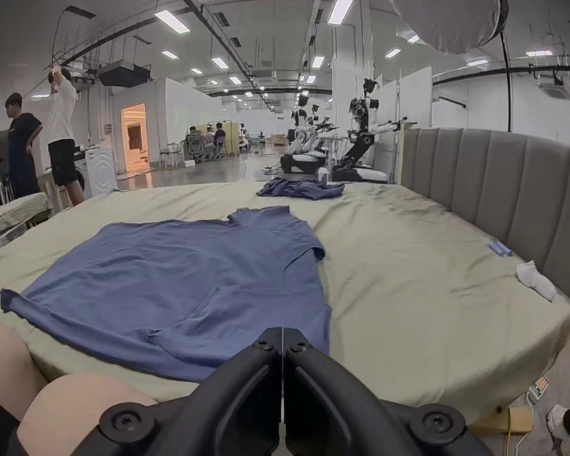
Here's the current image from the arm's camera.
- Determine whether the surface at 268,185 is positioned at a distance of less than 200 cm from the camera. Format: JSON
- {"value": true}
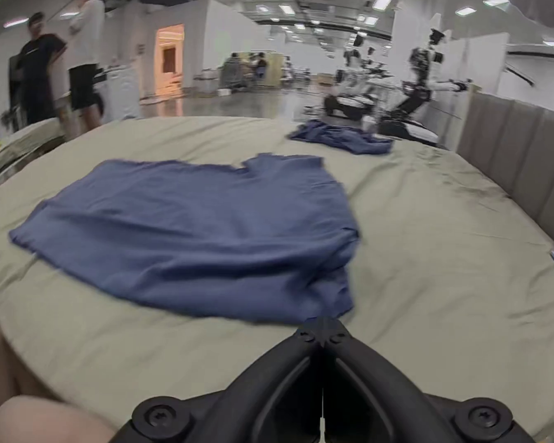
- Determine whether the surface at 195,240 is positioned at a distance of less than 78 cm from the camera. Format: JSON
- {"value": true}
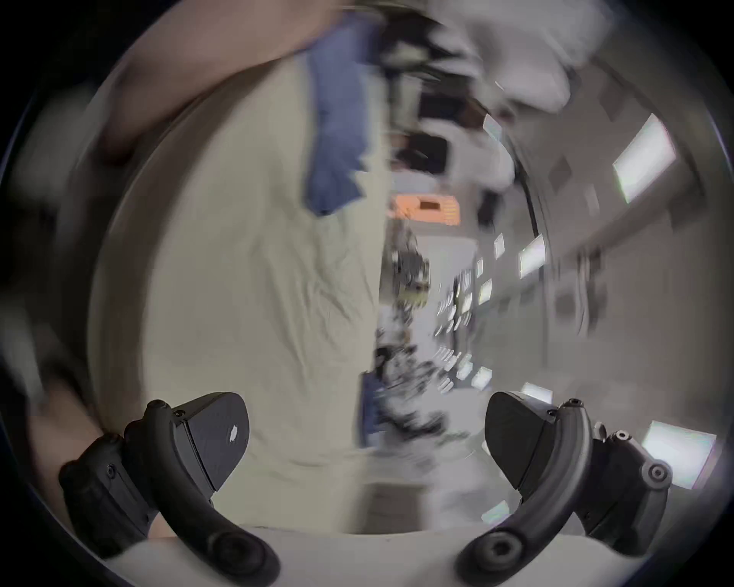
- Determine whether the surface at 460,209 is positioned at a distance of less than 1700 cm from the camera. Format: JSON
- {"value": true}
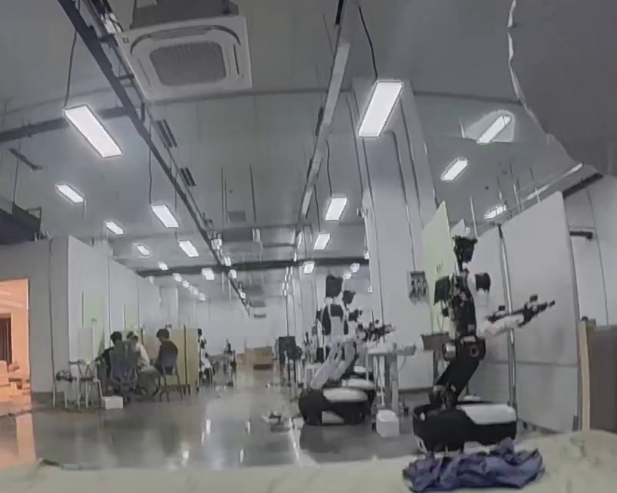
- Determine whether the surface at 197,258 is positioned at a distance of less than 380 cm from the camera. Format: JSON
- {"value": false}
